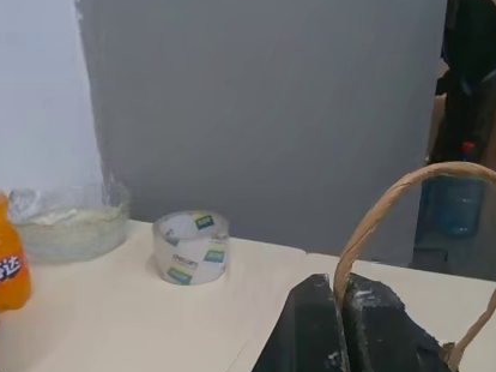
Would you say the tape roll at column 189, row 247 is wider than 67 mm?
yes
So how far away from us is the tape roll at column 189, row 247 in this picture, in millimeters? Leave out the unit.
530
